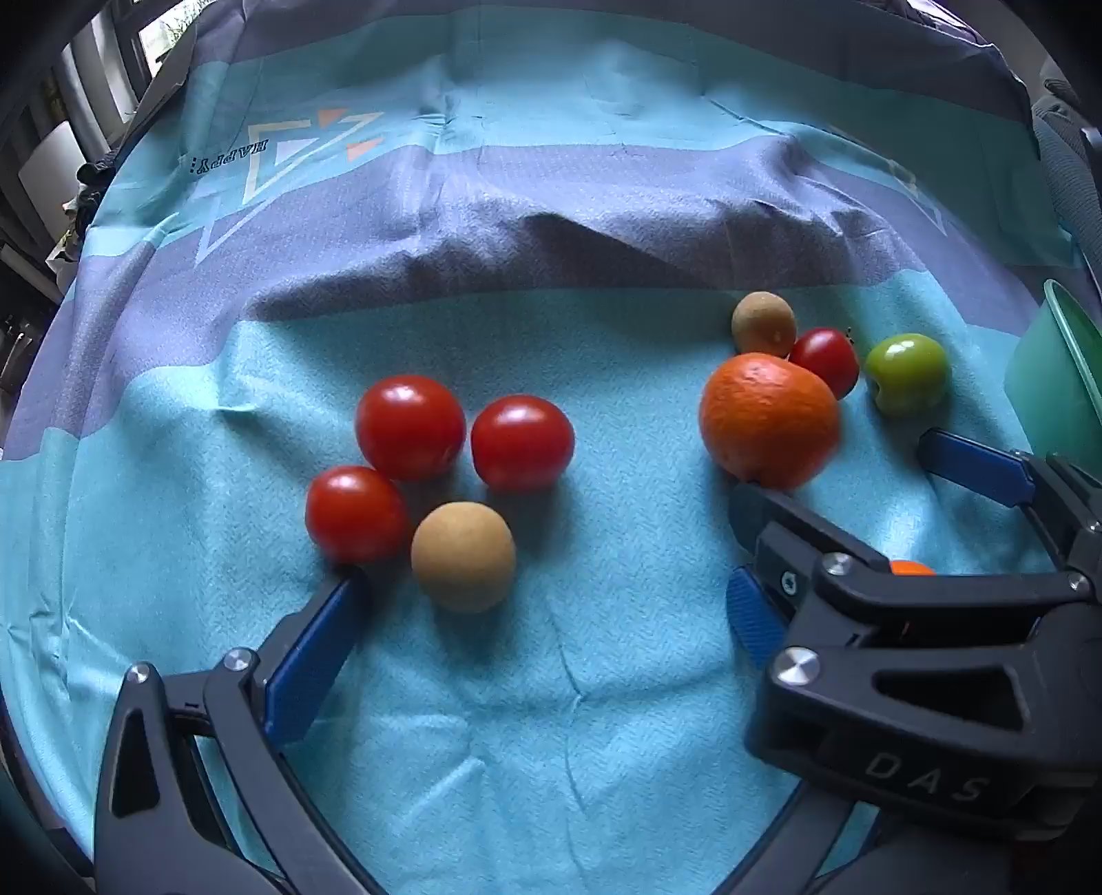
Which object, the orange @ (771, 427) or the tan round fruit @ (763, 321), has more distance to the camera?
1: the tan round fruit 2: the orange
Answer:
1
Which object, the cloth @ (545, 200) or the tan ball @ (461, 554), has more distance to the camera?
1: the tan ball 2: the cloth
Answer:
2
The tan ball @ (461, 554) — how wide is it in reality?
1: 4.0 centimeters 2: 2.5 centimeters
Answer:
2
